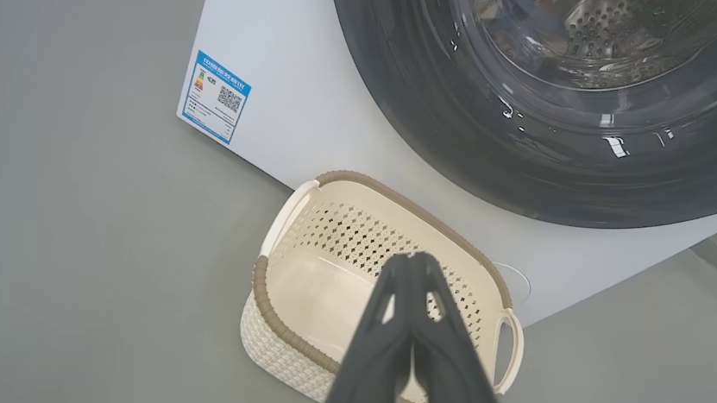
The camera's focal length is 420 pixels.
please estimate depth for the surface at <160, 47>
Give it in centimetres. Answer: 64.2 centimetres, roughly.
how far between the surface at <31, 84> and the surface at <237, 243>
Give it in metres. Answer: The distance is about 0.294 metres.
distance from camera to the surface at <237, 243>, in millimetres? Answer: Somewhere near 534 millimetres.
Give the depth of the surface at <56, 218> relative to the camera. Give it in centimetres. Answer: It's about 45.7 centimetres away.
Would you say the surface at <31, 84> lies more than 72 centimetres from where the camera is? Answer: No
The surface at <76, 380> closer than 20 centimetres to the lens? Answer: No
